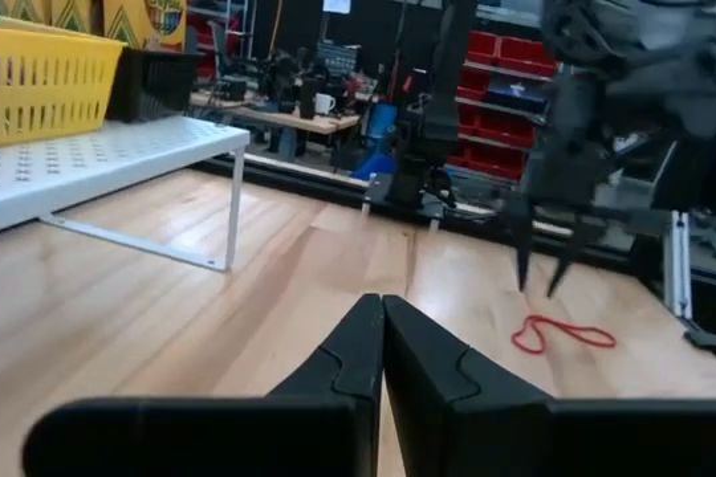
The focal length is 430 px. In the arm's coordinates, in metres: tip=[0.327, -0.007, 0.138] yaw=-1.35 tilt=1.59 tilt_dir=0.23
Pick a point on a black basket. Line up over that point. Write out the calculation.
Black basket: pixel (157, 73)
Going straight down, the gripper lands: below the image
Gap right in the image ~ -0.162 m
Gap up in the image ~ 0.243 m
Image right, in the arm's axes = (cos(yaw), sin(yaw)) = (cos(-1.35), sin(-1.35)) = (0.219, -0.976)
Image up, in the arm's axes = (-sin(yaw), cos(yaw)) = (0.976, 0.219)
Move = gap right * image right + gap up * image up = -0.162 * (0.219, -0.976) + 0.243 * (0.976, 0.219) = (0.202, 0.211) m
Goal = tip + move = (0.327, -0.007) + (0.202, 0.211) = (0.529, 0.204) m
Length of the move = sqrt(0.202**2 + 0.211**2) = 0.292 m
Lined up before the move (within 0.02 m)? 0.292 >= 0.02, so no
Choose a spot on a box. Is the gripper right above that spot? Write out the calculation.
Box: pixel (145, 21)
Going straight down, the gripper lands: below the image
Gap right in the image ~ -0.171 m
Gap up in the image ~ 0.243 m
Image right, in the arm's axes = (cos(yaw), sin(yaw)) = (cos(-1.35), sin(-1.35)) = (0.219, -0.976)
Image up, in the arm's axes = (-sin(yaw), cos(yaw)) = (0.976, 0.219)
Move = gap right * image right + gap up * image up = -0.171 * (0.219, -0.976) + 0.243 * (0.976, 0.219) = (0.200, 0.220) m
Goal = tip + move = (0.327, -0.007) + (0.200, 0.220) = (0.527, 0.213) m
Length of the move = sqrt(0.200**2 + 0.220**2) = 0.297 m
Lined up (within 0.02 m)? 0.297 >= 0.02, so no
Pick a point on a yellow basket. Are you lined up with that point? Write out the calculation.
Yellow basket: pixel (20, 74)
Going straight down, the gripper lands: below the image
Gap right in the image ~ -0.179 m
Gap up in the image ~ 0.126 m
Image right, in the arm's axes = (cos(yaw), sin(yaw)) = (cos(-1.35), sin(-1.35)) = (0.219, -0.976)
Image up, in the arm's axes = (-sin(yaw), cos(yaw)) = (0.976, 0.219)
Move = gap right * image right + gap up * image up = -0.179 * (0.219, -0.976) + 0.126 * (0.976, 0.219) = (0.084, 0.202) m
Goal = tip + move = (0.327, -0.007) + (0.084, 0.202) = (0.411, 0.195) m
Length of the move = sqrt(0.084**2 + 0.202**2) = 0.219 m
Lined up (within 0.02 m)? 0.219 >= 0.02, so no
